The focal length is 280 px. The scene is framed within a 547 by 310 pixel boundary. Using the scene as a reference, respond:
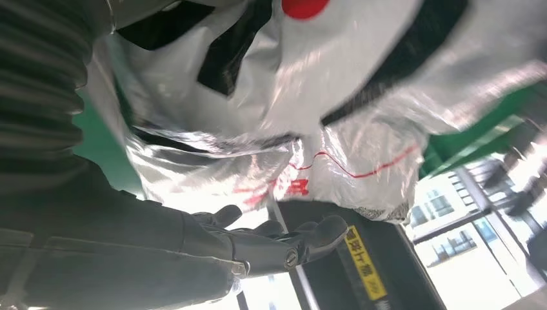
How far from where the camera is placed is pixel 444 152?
0.429 metres

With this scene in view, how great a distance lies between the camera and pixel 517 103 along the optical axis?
1.055 feet

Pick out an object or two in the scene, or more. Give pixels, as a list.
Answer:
- package (322, 97)

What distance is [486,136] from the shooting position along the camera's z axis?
372 mm
